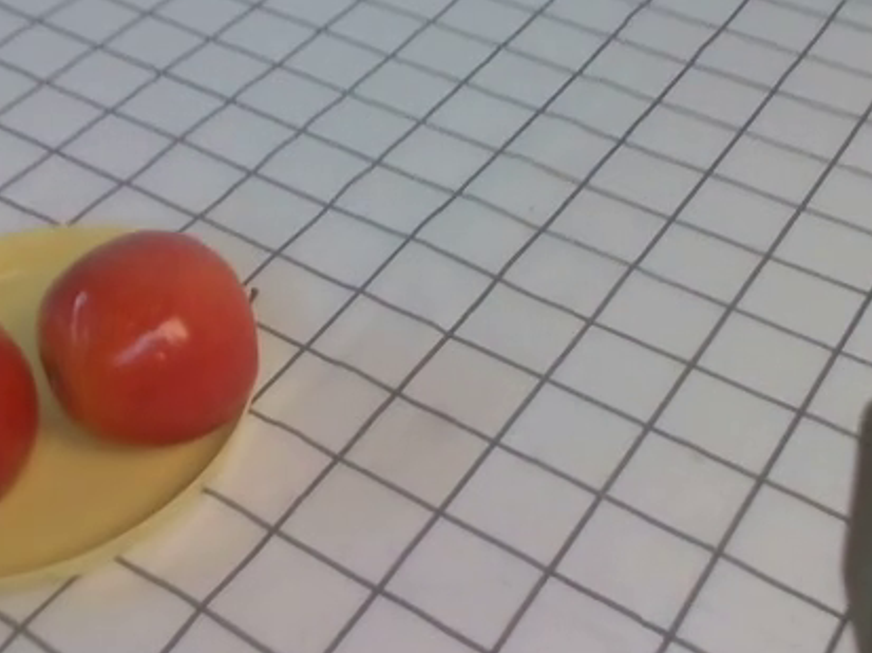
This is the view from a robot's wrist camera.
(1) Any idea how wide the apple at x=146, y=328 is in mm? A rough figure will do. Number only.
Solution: 74
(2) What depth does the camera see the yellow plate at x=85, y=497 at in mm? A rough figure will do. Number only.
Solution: 456
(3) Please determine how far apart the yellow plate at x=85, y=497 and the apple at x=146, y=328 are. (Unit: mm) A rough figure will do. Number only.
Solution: 66
